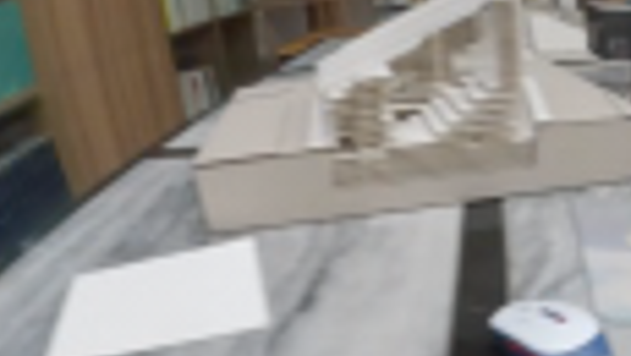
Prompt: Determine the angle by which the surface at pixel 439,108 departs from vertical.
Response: 56 degrees

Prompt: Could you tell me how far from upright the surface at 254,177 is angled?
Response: 1 degree

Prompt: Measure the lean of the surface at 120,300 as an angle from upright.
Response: 90 degrees

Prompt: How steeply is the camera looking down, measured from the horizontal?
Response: 23 degrees

